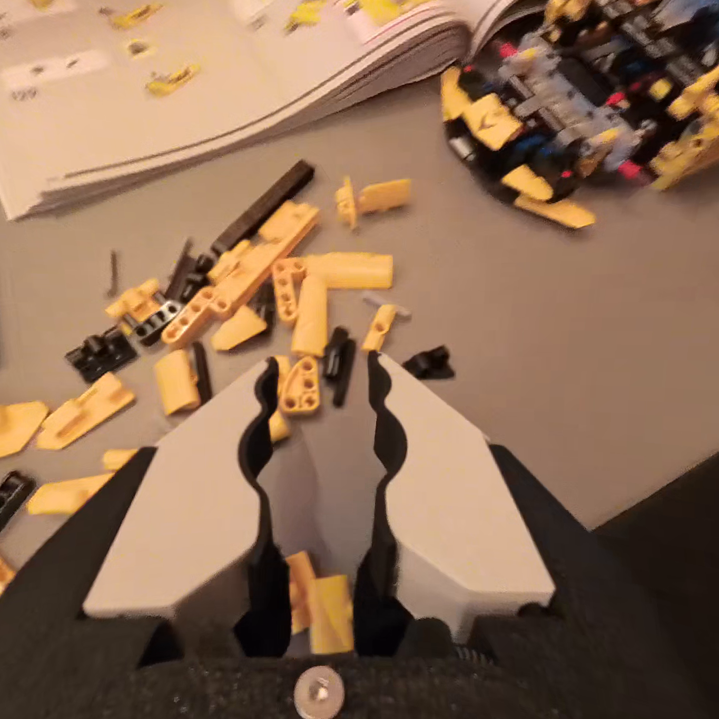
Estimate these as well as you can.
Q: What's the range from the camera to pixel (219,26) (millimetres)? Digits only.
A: 259
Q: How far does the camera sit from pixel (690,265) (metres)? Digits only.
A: 0.239
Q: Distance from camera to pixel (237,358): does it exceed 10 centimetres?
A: yep
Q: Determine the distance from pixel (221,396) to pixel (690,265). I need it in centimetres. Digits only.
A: 25.1
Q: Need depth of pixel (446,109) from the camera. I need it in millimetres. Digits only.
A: 246
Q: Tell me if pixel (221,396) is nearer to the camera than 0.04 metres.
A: nope
